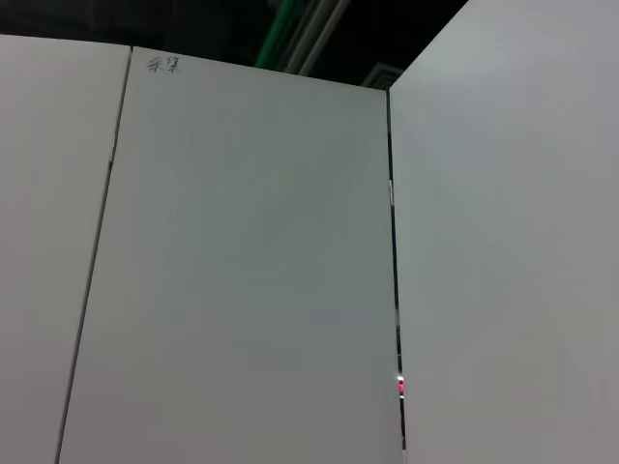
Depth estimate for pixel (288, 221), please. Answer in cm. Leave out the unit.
78
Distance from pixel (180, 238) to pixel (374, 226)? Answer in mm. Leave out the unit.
262
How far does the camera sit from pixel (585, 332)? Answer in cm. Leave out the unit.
50
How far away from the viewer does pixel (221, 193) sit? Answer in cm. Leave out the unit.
77
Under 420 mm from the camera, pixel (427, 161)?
no
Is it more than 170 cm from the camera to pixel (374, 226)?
no
